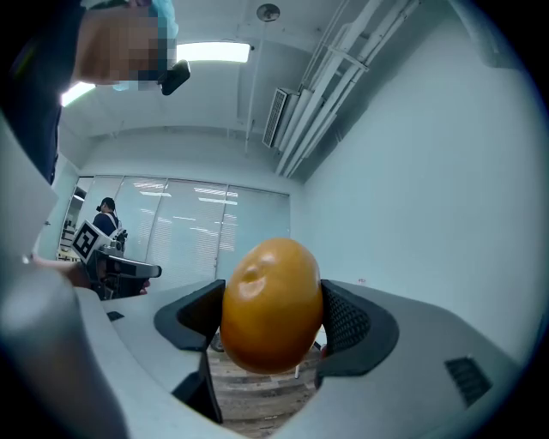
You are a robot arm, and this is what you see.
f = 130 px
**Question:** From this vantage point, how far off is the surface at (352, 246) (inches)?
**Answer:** Maybe 47.4 inches.

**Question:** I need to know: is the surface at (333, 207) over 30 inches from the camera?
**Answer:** yes

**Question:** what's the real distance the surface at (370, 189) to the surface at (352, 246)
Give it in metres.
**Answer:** It's about 0.599 metres.

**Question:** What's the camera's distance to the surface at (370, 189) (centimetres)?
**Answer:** Approximately 105.5 centimetres.

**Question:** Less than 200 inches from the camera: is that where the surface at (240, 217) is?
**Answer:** yes

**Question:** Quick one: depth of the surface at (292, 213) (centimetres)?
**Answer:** 232.8 centimetres from the camera.

